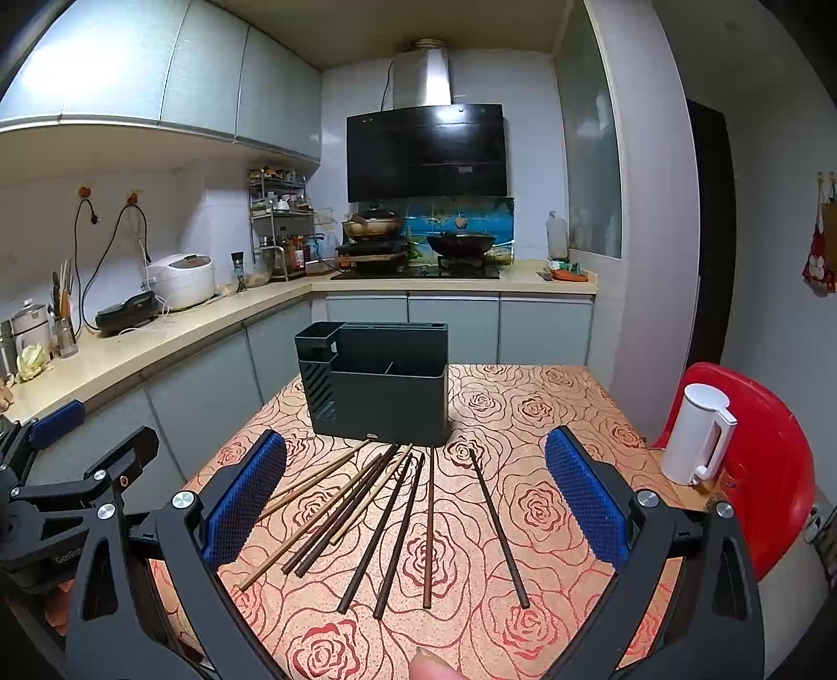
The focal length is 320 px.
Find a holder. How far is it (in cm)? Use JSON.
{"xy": [387, 403], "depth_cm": 43.7}
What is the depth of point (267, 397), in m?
1.093
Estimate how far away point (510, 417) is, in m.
0.512
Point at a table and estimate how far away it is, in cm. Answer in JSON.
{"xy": [550, 419], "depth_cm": 49.3}
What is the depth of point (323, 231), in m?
1.816
